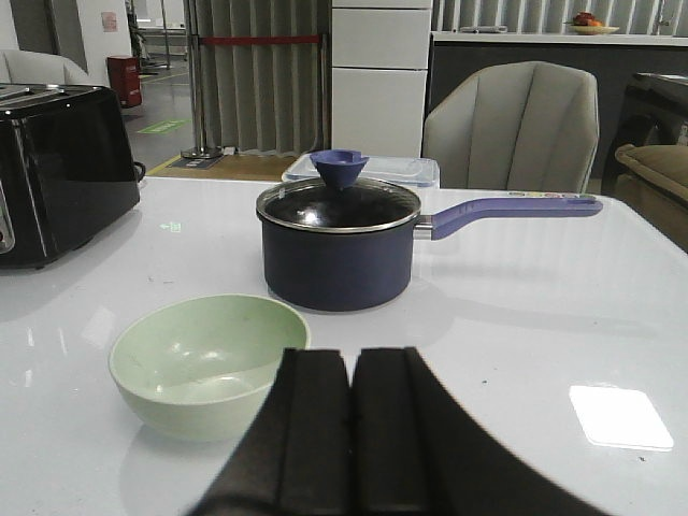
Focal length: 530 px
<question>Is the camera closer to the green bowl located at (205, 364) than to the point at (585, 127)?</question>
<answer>Yep</answer>
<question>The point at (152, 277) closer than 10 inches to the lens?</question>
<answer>Nope</answer>
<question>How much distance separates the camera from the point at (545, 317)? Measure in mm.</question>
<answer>519</answer>
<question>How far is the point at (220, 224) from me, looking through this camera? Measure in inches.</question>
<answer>28.9</answer>
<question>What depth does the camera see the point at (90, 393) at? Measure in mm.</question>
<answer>409</answer>
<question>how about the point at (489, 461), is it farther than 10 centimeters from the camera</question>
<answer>Nope</answer>
